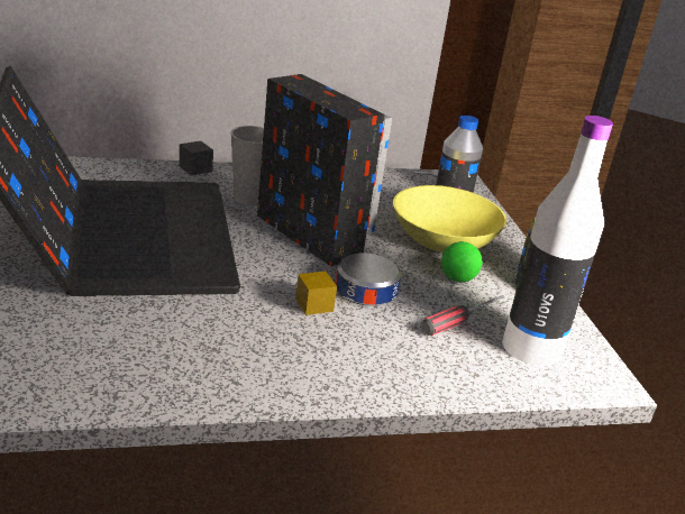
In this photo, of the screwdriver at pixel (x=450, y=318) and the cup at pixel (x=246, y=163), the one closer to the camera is the screwdriver.
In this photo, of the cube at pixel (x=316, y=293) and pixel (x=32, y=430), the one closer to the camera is pixel (x=32, y=430).
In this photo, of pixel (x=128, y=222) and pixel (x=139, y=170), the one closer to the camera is pixel (x=128, y=222).
